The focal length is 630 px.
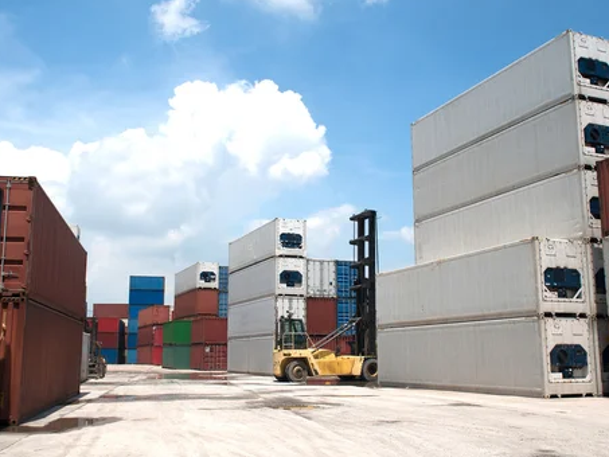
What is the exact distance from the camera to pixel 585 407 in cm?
1564

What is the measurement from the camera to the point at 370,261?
97.9ft

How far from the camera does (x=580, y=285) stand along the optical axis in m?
19.5

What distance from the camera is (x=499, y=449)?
921cm

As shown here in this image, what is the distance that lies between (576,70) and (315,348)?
17.9m

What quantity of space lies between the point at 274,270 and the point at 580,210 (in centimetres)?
2136

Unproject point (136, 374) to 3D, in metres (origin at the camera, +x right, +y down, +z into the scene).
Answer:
(-12.22, 10.62, 46.22)

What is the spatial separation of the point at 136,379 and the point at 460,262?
21899mm

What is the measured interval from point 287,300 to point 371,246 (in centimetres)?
990

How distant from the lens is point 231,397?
69.7 feet

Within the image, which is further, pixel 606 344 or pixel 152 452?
pixel 606 344

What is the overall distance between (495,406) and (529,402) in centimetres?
177

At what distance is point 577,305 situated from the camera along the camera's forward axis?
19.4m

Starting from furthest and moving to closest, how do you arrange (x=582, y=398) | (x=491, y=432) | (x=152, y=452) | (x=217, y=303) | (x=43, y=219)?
(x=217, y=303) → (x=582, y=398) → (x=43, y=219) → (x=491, y=432) → (x=152, y=452)

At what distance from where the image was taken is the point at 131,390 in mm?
25723

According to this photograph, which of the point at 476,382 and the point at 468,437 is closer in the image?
the point at 468,437

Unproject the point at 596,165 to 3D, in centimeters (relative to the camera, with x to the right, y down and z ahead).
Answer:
(898, -192, 1941)

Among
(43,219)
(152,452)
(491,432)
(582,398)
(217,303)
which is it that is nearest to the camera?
(152,452)

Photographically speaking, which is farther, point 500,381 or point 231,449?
point 500,381

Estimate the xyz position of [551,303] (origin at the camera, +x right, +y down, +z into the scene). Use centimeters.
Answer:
(749, 226, 1907)

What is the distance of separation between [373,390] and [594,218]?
10.1m

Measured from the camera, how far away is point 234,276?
4583 cm

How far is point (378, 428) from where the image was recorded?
38.9 ft
